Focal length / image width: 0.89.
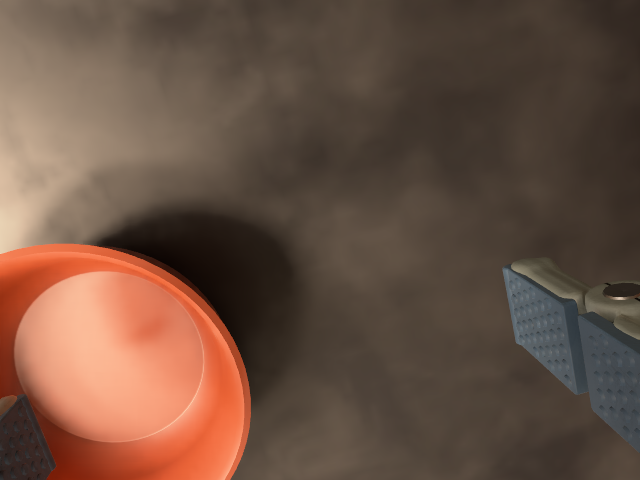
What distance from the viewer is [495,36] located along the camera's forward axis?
0.653 ft

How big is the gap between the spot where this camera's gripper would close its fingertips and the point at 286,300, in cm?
5.2

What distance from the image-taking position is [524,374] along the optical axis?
0.23 meters

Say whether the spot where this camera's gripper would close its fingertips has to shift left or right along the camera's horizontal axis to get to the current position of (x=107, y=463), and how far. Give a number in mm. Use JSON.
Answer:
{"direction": "left", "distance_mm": 66}

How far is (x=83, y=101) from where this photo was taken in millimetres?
194

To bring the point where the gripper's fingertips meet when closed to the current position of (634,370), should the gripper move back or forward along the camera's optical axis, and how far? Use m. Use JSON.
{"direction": "back", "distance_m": 0.059}

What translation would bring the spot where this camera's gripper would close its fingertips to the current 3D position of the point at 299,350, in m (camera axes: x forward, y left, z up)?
(0.055, -0.005, -0.006)

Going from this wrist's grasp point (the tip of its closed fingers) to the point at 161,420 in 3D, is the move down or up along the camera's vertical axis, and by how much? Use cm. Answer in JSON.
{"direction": "down", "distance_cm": 3.1}

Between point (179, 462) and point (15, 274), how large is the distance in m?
0.09

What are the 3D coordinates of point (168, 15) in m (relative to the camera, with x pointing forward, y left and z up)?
(0.189, 0.050, 0.074)

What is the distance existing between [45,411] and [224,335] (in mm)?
89

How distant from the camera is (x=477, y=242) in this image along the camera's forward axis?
0.709 feet

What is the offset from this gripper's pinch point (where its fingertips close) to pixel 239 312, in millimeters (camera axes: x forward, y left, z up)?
(49, 18, 9)

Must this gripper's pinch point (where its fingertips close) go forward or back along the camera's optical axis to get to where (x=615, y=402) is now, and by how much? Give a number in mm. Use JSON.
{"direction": "back", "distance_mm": 48}

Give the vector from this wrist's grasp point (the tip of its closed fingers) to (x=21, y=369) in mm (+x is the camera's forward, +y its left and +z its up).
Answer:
(41, 95, -10)

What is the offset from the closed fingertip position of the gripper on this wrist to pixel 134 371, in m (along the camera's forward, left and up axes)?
(0.044, 0.055, -0.012)

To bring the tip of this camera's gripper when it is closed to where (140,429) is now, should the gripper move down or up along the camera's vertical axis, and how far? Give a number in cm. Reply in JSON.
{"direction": "down", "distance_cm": 3.5}

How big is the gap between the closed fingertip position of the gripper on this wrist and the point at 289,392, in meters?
0.06

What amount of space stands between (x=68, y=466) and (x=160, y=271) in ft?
0.31

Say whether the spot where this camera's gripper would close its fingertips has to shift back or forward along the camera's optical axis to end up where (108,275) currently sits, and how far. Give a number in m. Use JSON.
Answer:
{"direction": "forward", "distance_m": 0.035}
